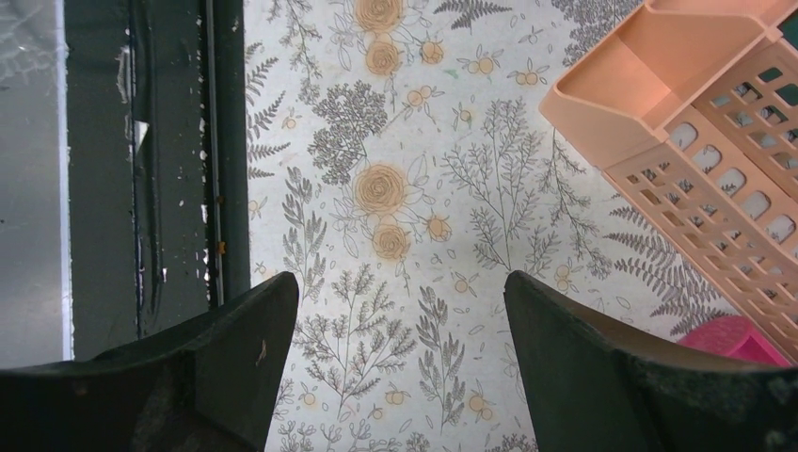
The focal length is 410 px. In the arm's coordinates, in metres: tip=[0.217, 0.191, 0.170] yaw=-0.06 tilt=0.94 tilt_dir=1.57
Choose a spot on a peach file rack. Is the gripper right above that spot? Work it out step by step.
Peach file rack: pixel (688, 49)
Where the gripper would land: (421, 268)
Gap right in the picture ≈ 0.179 m
Gap up in the picture ≈ 0.145 m
Picture right, in the arm's axes = (cos(yaw), sin(yaw)) = (cos(-0.06), sin(-0.06)) = (0.998, -0.060)
Picture up, in the arm's axes = (-sin(yaw), cos(yaw)) = (0.060, 0.998)
Move = gap right · picture right + gap up · picture up = 0.179 · (0.998, -0.060) + 0.145 · (0.060, 0.998) = (0.187, 0.134) m
New position = tip + move = (0.217, 0.191) + (0.187, 0.134) = (0.404, 0.325) m
Length of the move = √(0.187² + 0.134²) = 0.230 m
Lined up (within 0.02 m)? 0.230 ≥ 0.02, so no
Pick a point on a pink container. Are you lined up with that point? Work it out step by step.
Pink container: pixel (726, 336)
Where the gripper would land: (421, 268)
Gap right in the picture ≈ 0.198 m
Gap up in the picture ≈ -0.043 m
Picture right, in the arm's axes = (cos(yaw), sin(yaw)) = (cos(-0.06), sin(-0.06)) = (0.998, -0.060)
Picture up, in the arm's axes = (-sin(yaw), cos(yaw)) = (0.060, 0.998)
Move = gap right · picture right + gap up · picture up = 0.198 · (0.998, -0.060) + (-0.043) · (0.060, 0.998) = (0.195, -0.055) m
New position = tip + move = (0.217, 0.191) + (0.195, -0.055) = (0.412, 0.136) m
Length of the move = √(0.195² + (-0.055)²) = 0.203 m
Lined up (within 0.02 m)? 0.203 ≥ 0.02, so no
